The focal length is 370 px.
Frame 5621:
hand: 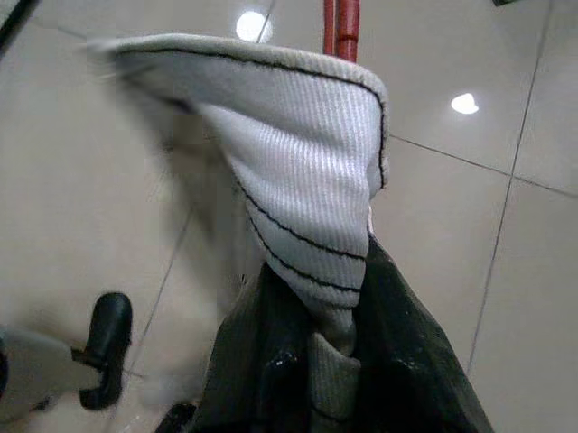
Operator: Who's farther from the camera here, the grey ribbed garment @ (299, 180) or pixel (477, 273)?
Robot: pixel (477, 273)
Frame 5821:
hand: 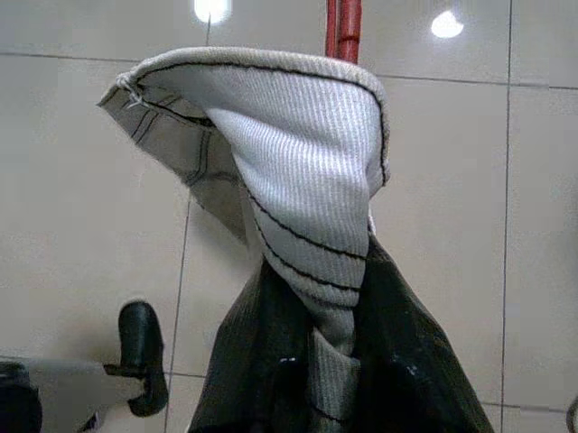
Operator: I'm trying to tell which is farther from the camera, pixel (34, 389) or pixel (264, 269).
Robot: pixel (34, 389)
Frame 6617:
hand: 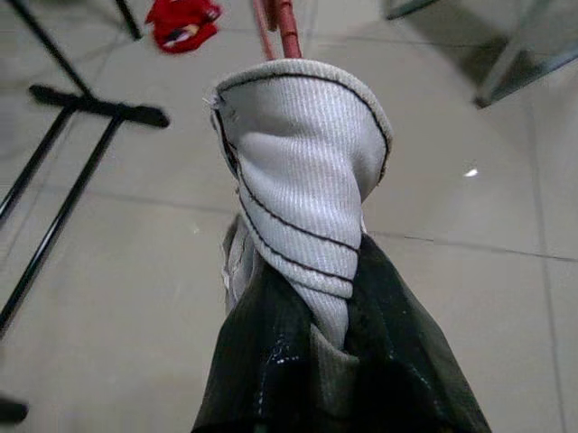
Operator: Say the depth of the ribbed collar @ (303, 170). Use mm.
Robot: 65
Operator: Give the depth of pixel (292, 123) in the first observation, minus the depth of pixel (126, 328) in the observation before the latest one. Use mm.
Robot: -565
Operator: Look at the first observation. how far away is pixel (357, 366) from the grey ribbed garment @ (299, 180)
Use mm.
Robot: 32
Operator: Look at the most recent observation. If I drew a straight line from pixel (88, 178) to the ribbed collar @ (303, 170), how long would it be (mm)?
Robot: 944
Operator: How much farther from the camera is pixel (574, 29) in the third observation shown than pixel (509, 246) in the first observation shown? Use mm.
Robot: 214
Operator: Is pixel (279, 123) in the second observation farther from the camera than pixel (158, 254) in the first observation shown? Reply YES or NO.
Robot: NO
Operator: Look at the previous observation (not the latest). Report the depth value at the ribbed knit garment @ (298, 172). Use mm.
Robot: 60
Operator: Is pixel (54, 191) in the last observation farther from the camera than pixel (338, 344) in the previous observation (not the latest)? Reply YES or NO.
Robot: YES
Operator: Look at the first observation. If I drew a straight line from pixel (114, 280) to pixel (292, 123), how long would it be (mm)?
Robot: 691
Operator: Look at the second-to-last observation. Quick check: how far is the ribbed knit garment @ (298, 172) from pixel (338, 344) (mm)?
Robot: 31
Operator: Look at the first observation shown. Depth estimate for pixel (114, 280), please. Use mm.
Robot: 661
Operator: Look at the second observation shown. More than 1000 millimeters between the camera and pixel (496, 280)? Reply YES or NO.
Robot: NO
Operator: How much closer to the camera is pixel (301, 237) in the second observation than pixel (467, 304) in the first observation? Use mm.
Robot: 641
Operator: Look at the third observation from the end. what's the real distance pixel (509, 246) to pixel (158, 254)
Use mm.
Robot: 680
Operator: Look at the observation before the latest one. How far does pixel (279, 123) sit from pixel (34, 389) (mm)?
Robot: 454
